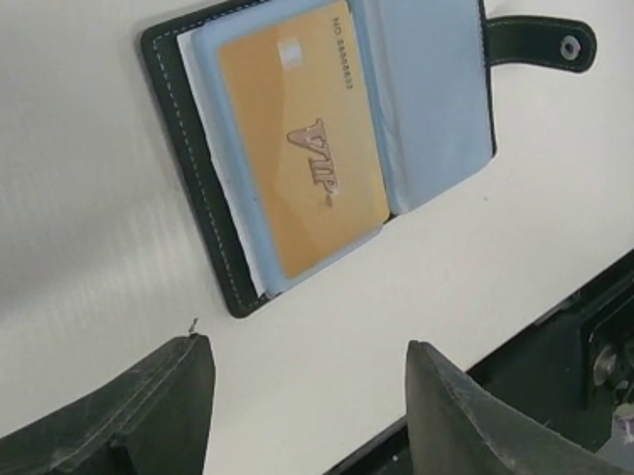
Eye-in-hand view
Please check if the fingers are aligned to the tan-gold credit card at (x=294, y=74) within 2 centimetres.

Yes

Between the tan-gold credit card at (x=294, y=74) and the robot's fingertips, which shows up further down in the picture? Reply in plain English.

The robot's fingertips are further down in the picture.

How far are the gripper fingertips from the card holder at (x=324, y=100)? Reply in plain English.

Distance from the fingertips to the card holder at (x=324, y=100): 11.1 centimetres.

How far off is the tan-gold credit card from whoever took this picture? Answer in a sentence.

The distance between the camera and the tan-gold credit card comes out to 21.8 centimetres.

